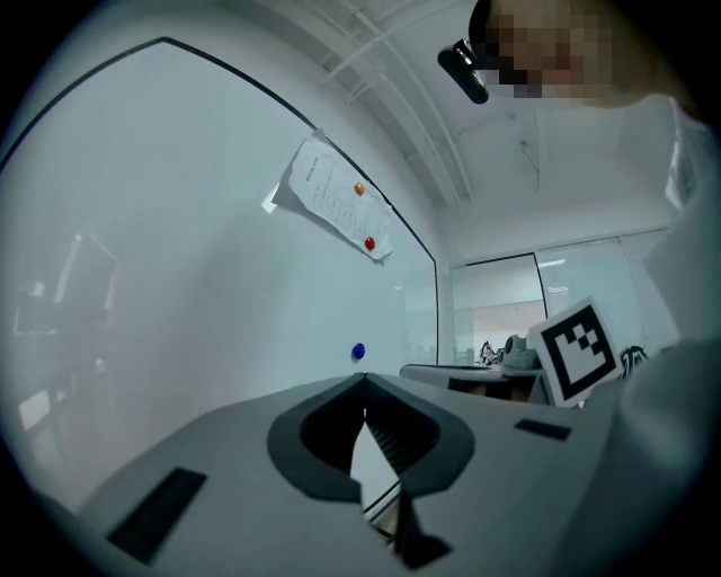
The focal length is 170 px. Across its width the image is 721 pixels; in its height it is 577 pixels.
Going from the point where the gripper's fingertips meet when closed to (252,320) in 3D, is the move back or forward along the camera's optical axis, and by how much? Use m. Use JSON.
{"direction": "forward", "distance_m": 0.068}

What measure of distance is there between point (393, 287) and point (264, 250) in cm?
33.5

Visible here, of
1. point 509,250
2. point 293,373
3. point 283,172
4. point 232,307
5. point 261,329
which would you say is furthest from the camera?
point 509,250

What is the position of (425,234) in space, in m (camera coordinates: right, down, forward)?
(0.756, -0.639, 1.891)

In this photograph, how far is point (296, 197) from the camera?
0.808 feet

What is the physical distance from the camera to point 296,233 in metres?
0.24

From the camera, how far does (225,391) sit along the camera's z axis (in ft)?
0.45

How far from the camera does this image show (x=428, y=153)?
68.23 inches

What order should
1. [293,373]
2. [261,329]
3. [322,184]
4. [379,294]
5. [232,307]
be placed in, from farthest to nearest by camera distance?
[379,294] → [322,184] → [293,373] → [261,329] → [232,307]

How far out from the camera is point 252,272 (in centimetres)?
18.5

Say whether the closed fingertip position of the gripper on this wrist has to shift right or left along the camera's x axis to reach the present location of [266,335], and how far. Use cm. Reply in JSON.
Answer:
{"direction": "left", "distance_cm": 12.4}

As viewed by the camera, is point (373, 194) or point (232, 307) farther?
point (373, 194)

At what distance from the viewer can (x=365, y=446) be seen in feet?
0.90

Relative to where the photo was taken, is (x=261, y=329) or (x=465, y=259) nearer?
(x=261, y=329)

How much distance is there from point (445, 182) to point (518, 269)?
169.3 cm

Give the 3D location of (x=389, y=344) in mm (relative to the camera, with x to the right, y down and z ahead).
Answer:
(67, 135, 397)

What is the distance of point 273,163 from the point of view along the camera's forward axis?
214mm

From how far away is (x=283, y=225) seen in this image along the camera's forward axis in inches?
8.83

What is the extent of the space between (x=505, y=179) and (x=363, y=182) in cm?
319.1

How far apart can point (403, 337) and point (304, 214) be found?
394 mm

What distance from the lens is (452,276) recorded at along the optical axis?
1.49m

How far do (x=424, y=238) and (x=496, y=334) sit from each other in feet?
6.44

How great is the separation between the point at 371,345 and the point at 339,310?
0.11 m

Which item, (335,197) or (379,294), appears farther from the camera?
(379,294)

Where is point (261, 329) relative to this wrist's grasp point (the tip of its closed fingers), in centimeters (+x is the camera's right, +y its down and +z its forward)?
(-12.7, -0.4, 7.4)

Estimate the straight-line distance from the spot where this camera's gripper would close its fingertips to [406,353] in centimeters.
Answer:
39.6

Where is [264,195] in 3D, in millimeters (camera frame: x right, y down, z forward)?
(-137, -132, 203)
